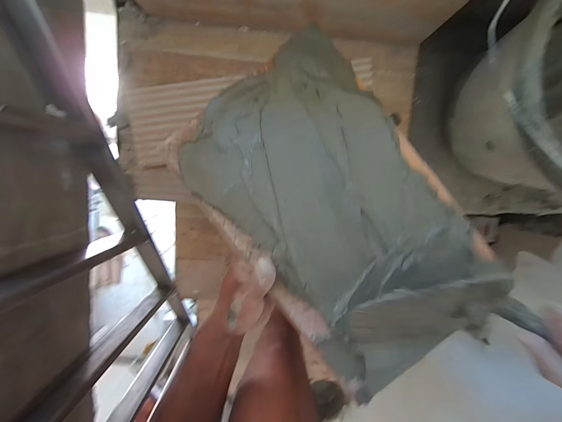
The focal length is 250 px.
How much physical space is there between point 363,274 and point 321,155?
12.4 cm

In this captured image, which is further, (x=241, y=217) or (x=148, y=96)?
(x=148, y=96)

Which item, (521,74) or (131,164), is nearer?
(521,74)

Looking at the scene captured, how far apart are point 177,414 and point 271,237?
0.25 meters

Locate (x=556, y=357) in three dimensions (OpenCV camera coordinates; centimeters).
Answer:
(20.3, 10.8, 18.7)

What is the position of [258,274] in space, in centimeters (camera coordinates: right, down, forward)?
(-2.0, 5.7, 22.7)

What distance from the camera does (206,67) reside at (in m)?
0.34

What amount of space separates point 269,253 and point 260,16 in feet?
0.92

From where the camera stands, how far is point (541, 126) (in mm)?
199

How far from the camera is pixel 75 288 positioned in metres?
0.30

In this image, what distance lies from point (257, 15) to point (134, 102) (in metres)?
0.18

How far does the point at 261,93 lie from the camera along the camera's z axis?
251 mm

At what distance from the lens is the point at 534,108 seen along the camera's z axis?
0.656 feet

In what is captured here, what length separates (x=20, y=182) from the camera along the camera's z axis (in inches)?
8.66

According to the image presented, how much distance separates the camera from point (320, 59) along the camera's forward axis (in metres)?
0.25

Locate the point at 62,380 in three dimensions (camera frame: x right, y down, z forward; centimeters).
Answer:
(-23.4, 18.1, 27.2)

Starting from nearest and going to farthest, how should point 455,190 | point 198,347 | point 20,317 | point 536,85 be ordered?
point 536,85 < point 20,317 < point 198,347 < point 455,190

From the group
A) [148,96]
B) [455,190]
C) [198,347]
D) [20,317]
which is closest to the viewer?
[20,317]

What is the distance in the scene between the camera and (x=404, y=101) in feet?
1.16

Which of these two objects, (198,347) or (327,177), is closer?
(327,177)

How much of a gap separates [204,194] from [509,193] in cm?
46.8

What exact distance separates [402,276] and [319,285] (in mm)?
83

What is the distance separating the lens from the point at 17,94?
20.4 centimetres
